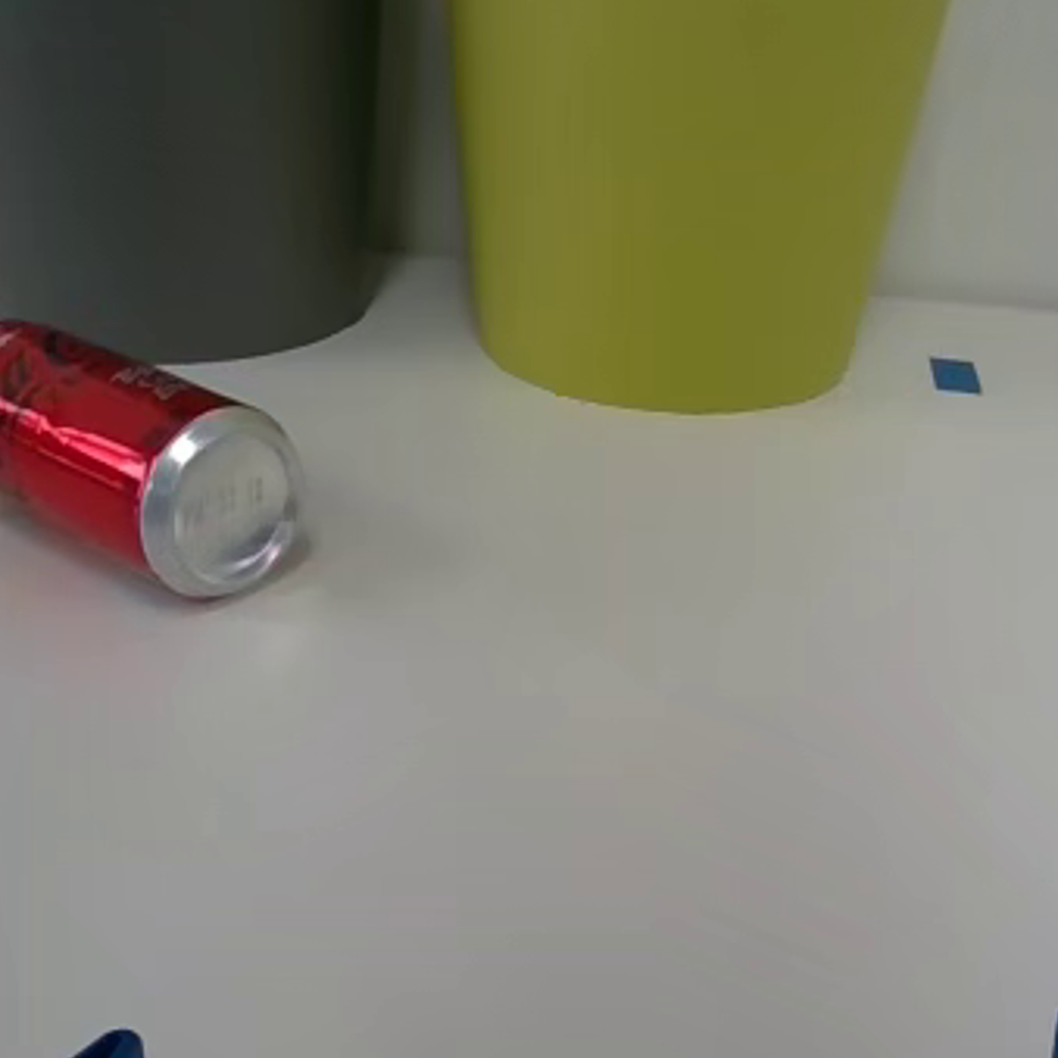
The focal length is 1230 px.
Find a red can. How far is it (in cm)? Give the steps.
Pixel: (198, 491)
Opposite edges: (78, 535), (158, 373)
Size in pixels = √((158 − 78)² + (535 − 373)²) = 181 px
True size ≈ 4.8 cm
Depth = focal length × true size ÷ size in pixels = 1230 × 4.8 ÷ 181 = 32.6 cm
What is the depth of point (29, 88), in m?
0.396
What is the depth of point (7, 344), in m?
0.337
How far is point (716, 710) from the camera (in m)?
0.308
